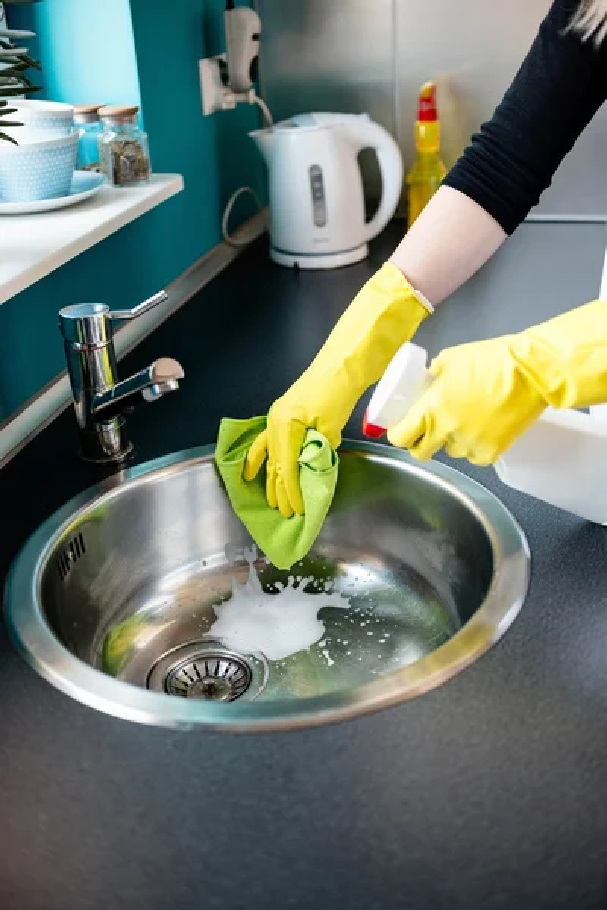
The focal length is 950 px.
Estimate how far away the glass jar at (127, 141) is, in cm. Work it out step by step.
Endpoints: (119, 105), (128, 185)
Actual size ≈ 11.3 cm
Size in pixels = √((128 − 119)² + (185 − 105)²) = 81 px
Distance = focal length × actual size ÷ size in pixels = 950 × 11.3 ÷ 81 = 132.5 cm
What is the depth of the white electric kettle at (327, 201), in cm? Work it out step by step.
Endpoints: (326, 112), (326, 269)
Actual size ≈ 28.7 cm
Size in pixels = 269 − 112 = 157 px
Distance = focal length × actual size ÷ size in pixels = 950 × 28.7 ÷ 157 = 173.7 cm
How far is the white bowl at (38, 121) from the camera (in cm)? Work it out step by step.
Endpoints: (1, 129), (75, 129)
Actual size ≈ 8.9 cm
Size in pixels = 75 − 1 = 74 px
Distance = focal length × actual size ÷ size in pixels = 950 × 8.9 ÷ 74 = 114.3 cm
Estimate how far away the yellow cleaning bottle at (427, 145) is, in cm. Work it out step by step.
Endpoints: (430, 81), (409, 227)
Actual size ≈ 29.3 cm
Size in pixels = √((430 − 409)² + (227 − 81)²) = 148 px
Distance = focal length × actual size ÷ size in pixels = 950 × 29.3 ÷ 148 = 188.1 cm
